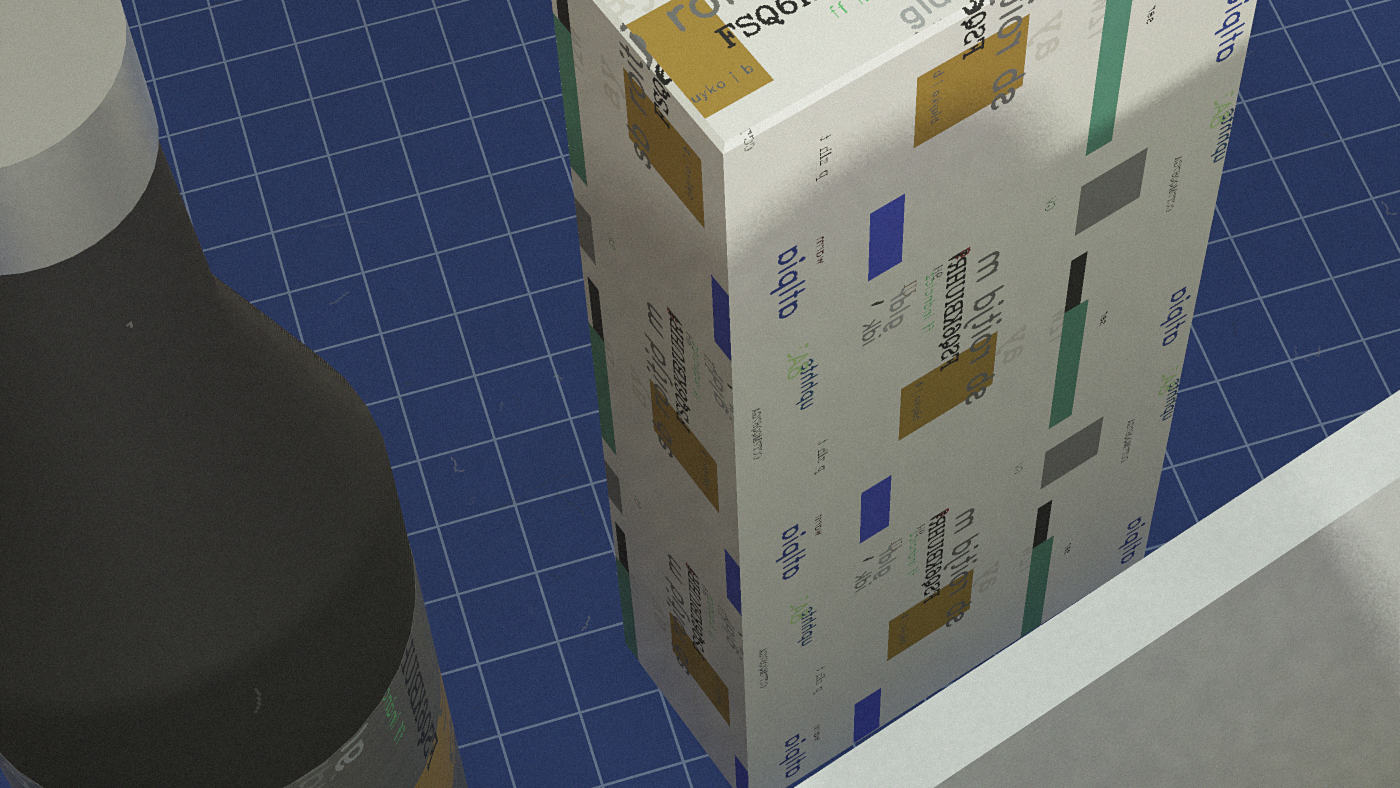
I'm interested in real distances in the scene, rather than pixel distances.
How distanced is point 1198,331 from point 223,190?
183 millimetres

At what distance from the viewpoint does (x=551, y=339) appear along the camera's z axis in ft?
1.783

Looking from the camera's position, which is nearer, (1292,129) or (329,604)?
(329,604)

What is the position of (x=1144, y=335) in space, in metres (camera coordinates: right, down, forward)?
(0.066, -0.009, 0.444)

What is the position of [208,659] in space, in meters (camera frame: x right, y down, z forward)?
(-0.057, 0.031, 0.347)

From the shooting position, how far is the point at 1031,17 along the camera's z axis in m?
0.355

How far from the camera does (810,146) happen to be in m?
0.347

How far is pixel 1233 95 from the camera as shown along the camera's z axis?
402 millimetres

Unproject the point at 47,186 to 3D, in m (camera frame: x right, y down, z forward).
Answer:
(-0.062, -0.020, 0.286)

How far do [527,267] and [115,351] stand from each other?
0.796 feet

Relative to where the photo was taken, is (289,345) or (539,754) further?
(539,754)

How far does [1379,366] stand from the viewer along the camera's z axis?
535 mm

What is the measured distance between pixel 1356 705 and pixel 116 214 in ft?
0.590

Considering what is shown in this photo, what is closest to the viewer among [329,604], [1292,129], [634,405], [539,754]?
[329,604]

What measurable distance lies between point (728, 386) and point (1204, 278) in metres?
0.189

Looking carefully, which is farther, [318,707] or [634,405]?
[634,405]

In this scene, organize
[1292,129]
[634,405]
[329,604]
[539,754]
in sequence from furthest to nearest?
[1292,129]
[539,754]
[634,405]
[329,604]

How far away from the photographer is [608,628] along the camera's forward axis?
1.681ft

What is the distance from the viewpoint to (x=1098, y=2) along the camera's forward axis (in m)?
0.362

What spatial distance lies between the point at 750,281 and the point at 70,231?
97mm

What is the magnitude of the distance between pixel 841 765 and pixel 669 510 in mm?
129

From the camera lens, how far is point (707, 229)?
1.166ft

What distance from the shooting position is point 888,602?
0.462 metres
